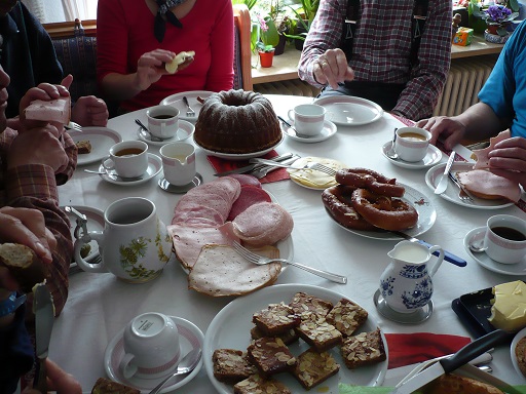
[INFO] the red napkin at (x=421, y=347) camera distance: 43 in
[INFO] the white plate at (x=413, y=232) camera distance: 51 in
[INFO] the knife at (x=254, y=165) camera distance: 60 in
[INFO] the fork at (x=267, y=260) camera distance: 48 in
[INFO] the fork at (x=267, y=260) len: 8 in
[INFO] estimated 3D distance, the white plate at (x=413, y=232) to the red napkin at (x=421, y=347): 10 in
